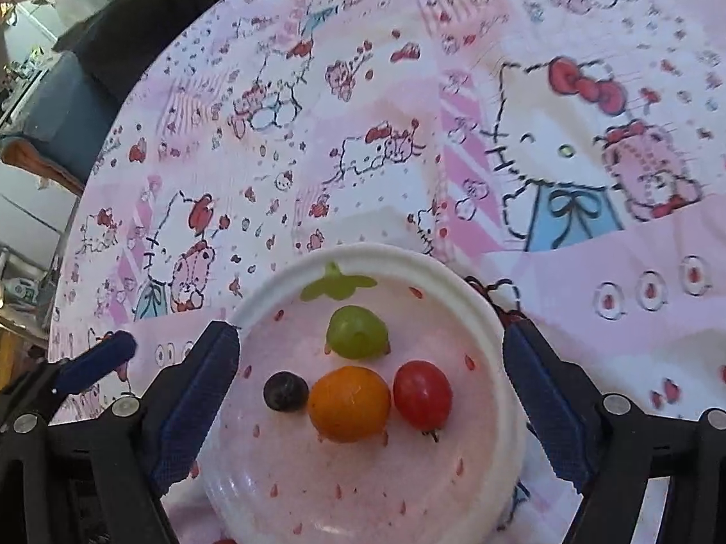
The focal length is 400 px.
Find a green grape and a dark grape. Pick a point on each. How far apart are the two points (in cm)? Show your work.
Green grape: pixel (356, 331), depth ≈ 20.0 cm
Dark grape: pixel (286, 391), depth ≈ 20.9 cm
Gap in the image plane ≈ 5.8 cm
Depth gap = 20.9 - 20.0 = 0.9 cm
Total distance = √(gap in the image plane² + depth gap²) = √(5.8² + 0.9²) = 5.9 cm
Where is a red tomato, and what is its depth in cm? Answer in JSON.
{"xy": [422, 394], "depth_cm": 17.1}
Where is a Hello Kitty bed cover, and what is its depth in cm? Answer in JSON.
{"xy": [643, 115], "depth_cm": 17.7}
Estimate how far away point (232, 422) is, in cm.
22.1
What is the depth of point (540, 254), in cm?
17.8
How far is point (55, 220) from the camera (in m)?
1.95
